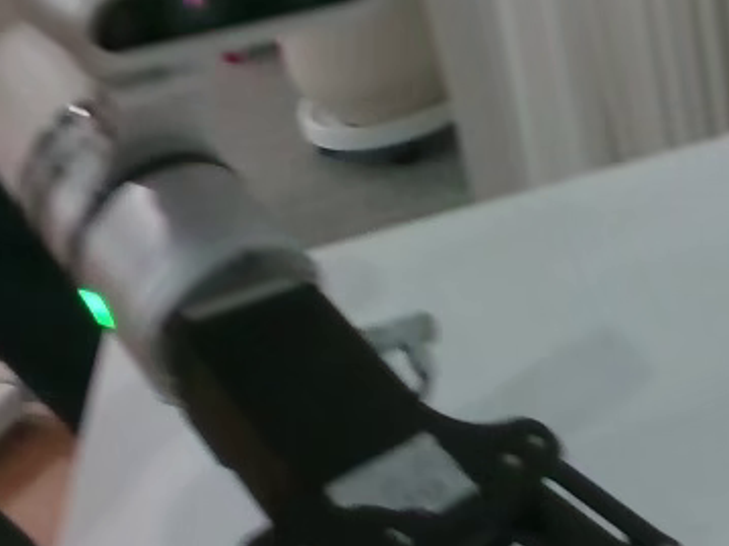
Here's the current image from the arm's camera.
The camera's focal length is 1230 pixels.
Camera-to-point (x=277, y=279) range? Reply in plain English.
Looking through the camera, point (x=277, y=279) is about 14.1 inches away.

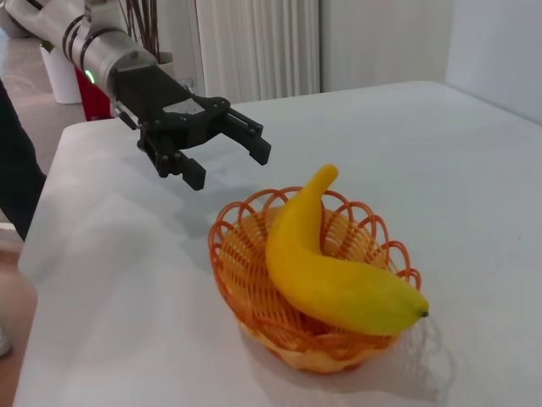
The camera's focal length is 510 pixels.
Camera-to-point (x=494, y=247) range? Reply in plain English.
Looking through the camera, point (x=494, y=247) is about 15.9 inches away.

